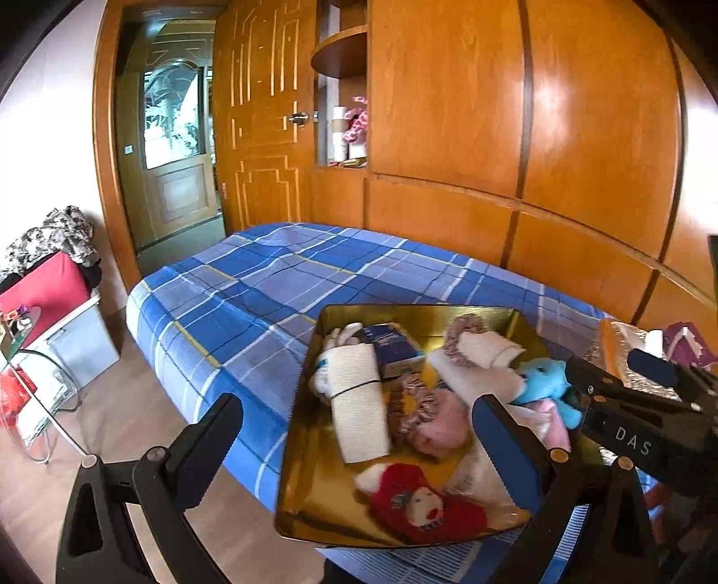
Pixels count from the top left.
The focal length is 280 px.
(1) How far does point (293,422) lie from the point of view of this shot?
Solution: 22 cm
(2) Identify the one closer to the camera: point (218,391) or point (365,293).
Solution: point (218,391)
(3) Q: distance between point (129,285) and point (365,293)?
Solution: 153 cm
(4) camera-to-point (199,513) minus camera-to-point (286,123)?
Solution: -57 cm
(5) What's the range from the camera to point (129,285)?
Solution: 121 cm
